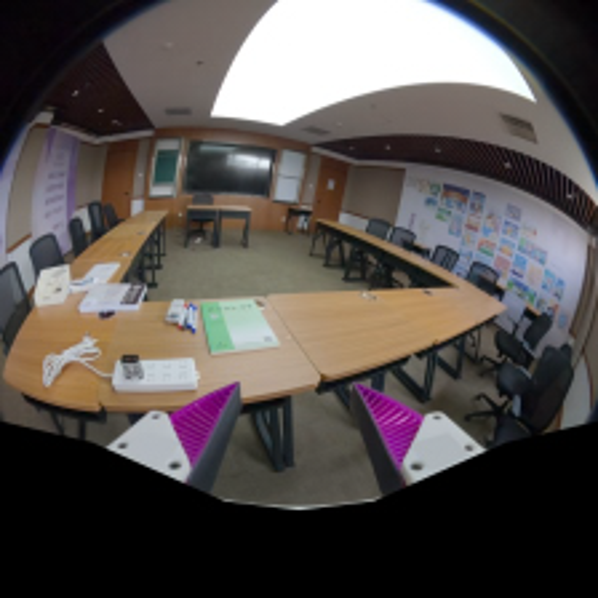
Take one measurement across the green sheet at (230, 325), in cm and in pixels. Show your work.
Physical size ≈ 19.5 cm
Endpoints: (205, 329), (264, 322)
Size in the image = sqrt((264 - 205)^2 + (329 - 322)^2) = 59 px
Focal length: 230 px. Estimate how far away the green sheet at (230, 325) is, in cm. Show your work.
Distance = focal length * physical size / size in the image = 230 * 19.5 / 59 = 76.0 cm
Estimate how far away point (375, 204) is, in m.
6.010
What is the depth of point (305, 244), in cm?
560.0
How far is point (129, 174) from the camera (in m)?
3.910
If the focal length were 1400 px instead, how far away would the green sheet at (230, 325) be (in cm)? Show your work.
Distance = focal length * physical size / size in the image = 1400 * 19.5 / 59 = 462.7 cm
